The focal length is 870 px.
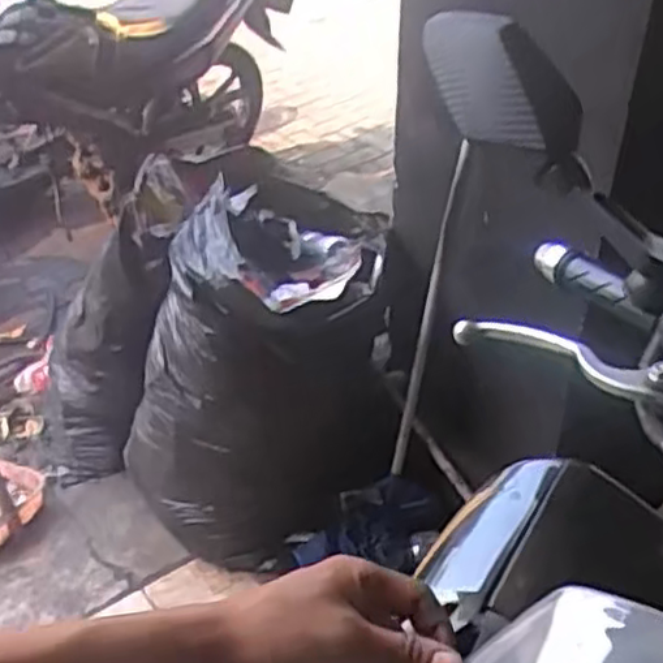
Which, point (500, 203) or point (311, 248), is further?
point (311, 248)

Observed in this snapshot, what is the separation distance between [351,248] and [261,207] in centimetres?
18.2

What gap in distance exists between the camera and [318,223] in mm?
1643

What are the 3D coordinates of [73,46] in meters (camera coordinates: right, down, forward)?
(-0.694, -0.767, 2.323)

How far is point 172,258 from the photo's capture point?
1489mm

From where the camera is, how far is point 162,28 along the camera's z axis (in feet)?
9.012

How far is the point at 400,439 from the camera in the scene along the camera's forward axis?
5.271 ft

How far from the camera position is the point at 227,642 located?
41.9 centimetres

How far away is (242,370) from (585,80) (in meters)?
0.721

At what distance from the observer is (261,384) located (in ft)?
4.948

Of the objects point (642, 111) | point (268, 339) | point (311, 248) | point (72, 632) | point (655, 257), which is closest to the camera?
point (72, 632)

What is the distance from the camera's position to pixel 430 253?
1.446 m

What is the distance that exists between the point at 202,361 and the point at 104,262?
0.895ft

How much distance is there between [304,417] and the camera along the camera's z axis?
1562mm

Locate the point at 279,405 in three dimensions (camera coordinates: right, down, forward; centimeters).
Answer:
(-9.2, 13.1, 153.4)

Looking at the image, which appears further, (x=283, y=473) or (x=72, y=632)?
(x=283, y=473)

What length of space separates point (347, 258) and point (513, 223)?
1.305ft

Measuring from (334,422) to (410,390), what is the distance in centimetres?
15.1

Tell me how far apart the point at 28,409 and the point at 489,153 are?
149.3 centimetres

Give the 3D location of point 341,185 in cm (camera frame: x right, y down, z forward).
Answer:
(2.7, -38.3, 228.5)

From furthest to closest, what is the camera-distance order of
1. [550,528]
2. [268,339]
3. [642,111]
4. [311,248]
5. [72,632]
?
[311,248], [268,339], [642,111], [550,528], [72,632]

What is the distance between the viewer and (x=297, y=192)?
159.7cm

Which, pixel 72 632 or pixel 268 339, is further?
pixel 268 339
